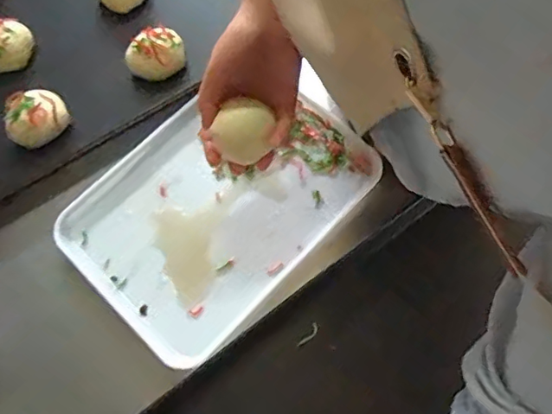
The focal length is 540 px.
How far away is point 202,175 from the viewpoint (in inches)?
25.43

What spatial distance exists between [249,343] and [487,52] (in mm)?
433

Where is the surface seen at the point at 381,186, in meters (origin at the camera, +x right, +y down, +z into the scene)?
(0.119, -0.023, 0.589)

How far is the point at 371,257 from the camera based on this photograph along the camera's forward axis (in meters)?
0.59

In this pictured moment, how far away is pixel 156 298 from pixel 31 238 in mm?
172

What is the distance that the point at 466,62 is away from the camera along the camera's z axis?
0.24 m

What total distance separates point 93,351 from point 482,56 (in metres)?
0.58

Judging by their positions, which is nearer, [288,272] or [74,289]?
[288,272]

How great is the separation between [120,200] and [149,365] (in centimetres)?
20.1

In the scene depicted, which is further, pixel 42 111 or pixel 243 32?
pixel 42 111

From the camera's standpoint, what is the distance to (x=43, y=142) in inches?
26.37

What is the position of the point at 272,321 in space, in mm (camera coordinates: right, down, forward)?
(-2, 123, 586)

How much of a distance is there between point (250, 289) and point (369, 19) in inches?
14.85

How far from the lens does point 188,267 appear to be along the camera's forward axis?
2.012 feet

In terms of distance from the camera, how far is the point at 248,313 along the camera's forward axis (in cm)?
57.9

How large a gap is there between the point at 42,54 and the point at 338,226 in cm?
51.4

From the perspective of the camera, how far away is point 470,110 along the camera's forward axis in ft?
0.81

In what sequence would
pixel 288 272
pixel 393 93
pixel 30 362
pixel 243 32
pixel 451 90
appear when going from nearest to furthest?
pixel 451 90 → pixel 393 93 → pixel 243 32 → pixel 288 272 → pixel 30 362

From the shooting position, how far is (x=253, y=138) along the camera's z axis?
51.9cm

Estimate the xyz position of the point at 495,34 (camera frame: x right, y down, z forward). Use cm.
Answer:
(9.4, -7.4, 21.9)

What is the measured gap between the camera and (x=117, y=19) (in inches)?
28.55

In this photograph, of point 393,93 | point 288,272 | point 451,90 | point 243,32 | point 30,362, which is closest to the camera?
point 451,90
